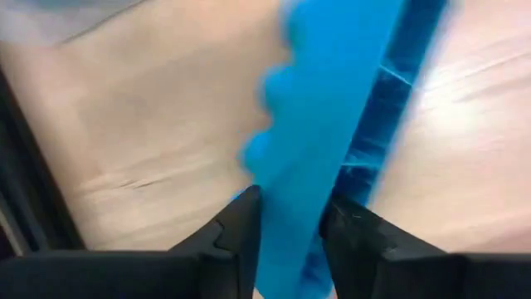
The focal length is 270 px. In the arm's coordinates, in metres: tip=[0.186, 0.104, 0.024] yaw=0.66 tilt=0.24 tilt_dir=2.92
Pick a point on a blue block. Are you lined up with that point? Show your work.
Blue block: pixel (333, 99)
Going straight down, the gripper lands at: (292, 198)
Gap right in the picture ≈ 0.014 m
Gap up in the picture ≈ 0.039 m
Picture right, in the arm's axes = (cos(yaw), sin(yaw)) = (cos(0.66), sin(0.66)) = (0.790, 0.613)
Picture up, in the arm's axes = (-sin(yaw), cos(yaw)) = (-0.613, 0.790)
Move = gap right × picture right + gap up × picture up = 0.014 × (0.790, 0.613) + 0.039 × (-0.613, 0.790) = (-0.013, 0.039) m
New position = tip + move = (0.186, 0.104) + (-0.013, 0.039) = (0.173, 0.143) m
Distance to move = √((-0.013)² + 0.039²) = 0.041 m
Lined up (within 0.02 m)? 0.041 ≥ 0.02, so no
